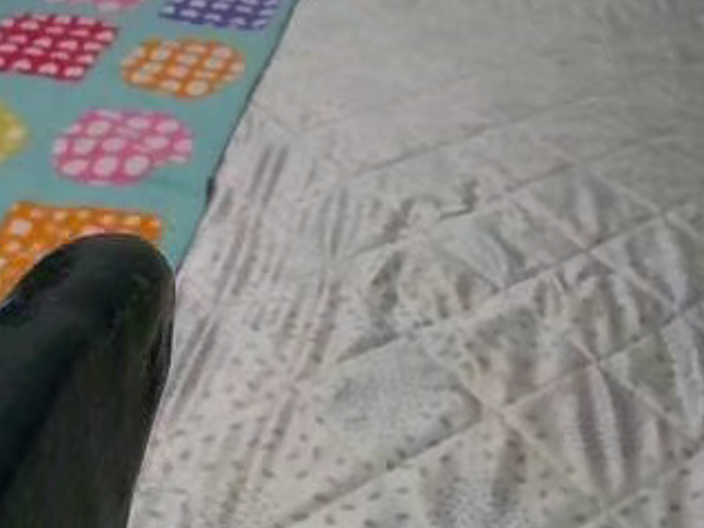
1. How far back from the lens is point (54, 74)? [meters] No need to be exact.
Roughly 0.92 meters from the viewpoint.
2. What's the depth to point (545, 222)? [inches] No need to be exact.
That's 30 inches.
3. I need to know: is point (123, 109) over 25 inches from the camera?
Yes
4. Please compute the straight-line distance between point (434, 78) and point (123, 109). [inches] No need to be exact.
They're about 13 inches apart.
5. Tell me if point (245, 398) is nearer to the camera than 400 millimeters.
No
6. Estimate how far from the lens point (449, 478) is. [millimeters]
Looks like 558 millimeters.
